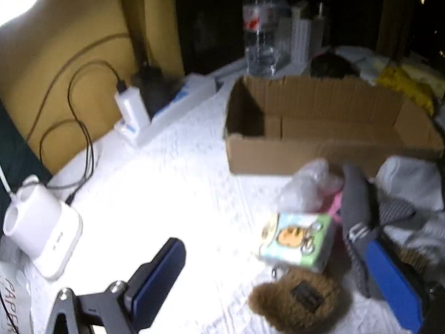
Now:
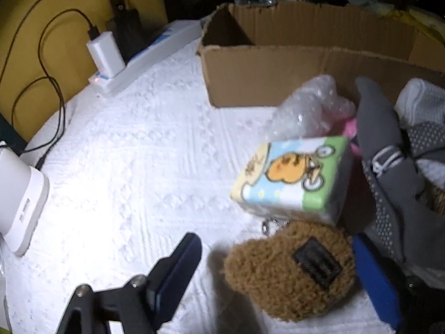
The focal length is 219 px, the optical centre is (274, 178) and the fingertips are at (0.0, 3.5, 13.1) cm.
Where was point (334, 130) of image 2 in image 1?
[325, 204]
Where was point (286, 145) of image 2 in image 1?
[290, 218]
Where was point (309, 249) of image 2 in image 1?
[302, 287]
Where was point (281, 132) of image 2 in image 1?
[287, 207]
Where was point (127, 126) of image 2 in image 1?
[156, 180]
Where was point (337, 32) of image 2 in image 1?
[333, 103]
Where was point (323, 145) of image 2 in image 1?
[315, 221]
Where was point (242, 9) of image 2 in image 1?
[255, 81]
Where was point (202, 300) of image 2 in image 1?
[229, 321]
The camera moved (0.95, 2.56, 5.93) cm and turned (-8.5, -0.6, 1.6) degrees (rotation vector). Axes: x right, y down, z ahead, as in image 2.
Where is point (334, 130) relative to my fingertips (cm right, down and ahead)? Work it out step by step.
Same point in image 1: (325, 204)
Lens distortion: small
Without the rotation = (325, 204) rotated by (8.5, 0.6, -1.6) degrees = (327, 170)
Parallax in y = 170 - 130 = 40 px
Pixels from centre = 170 - 178 = -8 px
Depth = (focal length * move down - pixels from centre * move ahead) / parallax = (219 * 2.56 - (-8) * 5.93) / 40 = (560.64 - (-47.44)) / 40 = 608.08 / 40 = 15.2 cm
Right of the camera ~ 4.4 cm
Down from the camera ~ -3.5 cm
From the fingertips = (right, down, depth) - fingertips = (4.4, -3.5, 15.2) - (0.0, 3.5, 13.1) = (4.4, -7.0, 2.1) cm
Is that point where the fingertips would close? no
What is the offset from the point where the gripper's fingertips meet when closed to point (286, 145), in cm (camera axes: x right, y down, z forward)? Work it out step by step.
Same point in image 1: (290, 218)
Lens distortion: small
Without the rotation = (290, 218) rotated by (8.5, 0.6, -1.6) degrees = (293, 185)
Parallax in y = 185 - 145 = 40 px
Pixels from centre = 185 - 178 = 7 px
Depth = (focal length * move down - pixels from centre * move ahead) / parallax = (219 * 2.56 - 7 * 5.93) / 40 = (560.64 - 41.51) / 40 = 519.13 / 40 = 13.0 cm
Right of the camera = (x - centre x) * depth / focal length = (286 - 274) * 13.0 / 219 = 0.7 cm
Down from the camera = (y - centre y) * depth / focal length = (145 - 178) * 13.0 / 219 = -2.0 cm
From the fingertips = (right, down, depth) - fingertips = (0.7, -2.0, 13.0) - (0.0, 3.5, 13.1) = (0.7, -5.5, -0.1) cm
Is that point where the fingertips would close? no
